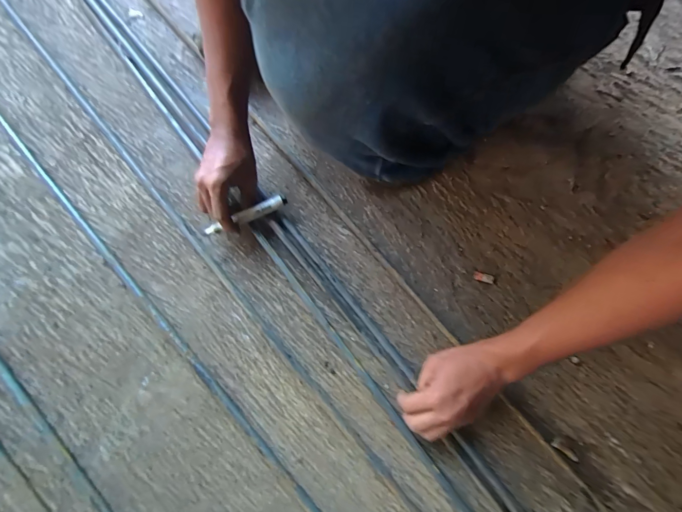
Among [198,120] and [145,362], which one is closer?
[145,362]

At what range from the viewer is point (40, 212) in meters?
0.511

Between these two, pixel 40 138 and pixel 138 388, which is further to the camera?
pixel 40 138

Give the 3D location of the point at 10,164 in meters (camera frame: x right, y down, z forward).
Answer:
(-0.519, -0.144, 0.529)

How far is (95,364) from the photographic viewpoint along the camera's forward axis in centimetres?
46.2

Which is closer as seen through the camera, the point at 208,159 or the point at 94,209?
the point at 208,159

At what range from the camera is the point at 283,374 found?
468mm

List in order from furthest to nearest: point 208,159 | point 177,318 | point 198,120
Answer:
point 198,120
point 177,318
point 208,159

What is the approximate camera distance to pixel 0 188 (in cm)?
52.5

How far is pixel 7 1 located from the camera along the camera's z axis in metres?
0.589

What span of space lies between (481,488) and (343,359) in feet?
0.774

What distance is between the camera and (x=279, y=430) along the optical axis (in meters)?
0.451

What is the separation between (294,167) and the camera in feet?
1.760

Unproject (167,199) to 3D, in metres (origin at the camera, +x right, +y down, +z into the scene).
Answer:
(-0.267, -0.087, 0.519)

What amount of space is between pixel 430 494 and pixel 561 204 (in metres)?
0.460

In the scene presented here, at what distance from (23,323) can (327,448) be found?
1.514 ft

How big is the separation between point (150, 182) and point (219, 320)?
242 millimetres

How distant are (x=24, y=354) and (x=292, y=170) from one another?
0.462m

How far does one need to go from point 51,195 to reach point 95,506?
0.443m

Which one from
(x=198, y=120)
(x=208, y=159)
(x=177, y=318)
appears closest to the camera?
(x=208, y=159)

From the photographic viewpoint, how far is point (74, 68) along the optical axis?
57.0cm

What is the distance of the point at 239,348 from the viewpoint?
0.473 m

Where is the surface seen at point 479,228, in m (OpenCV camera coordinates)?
(0.213, -0.043, 0.516)
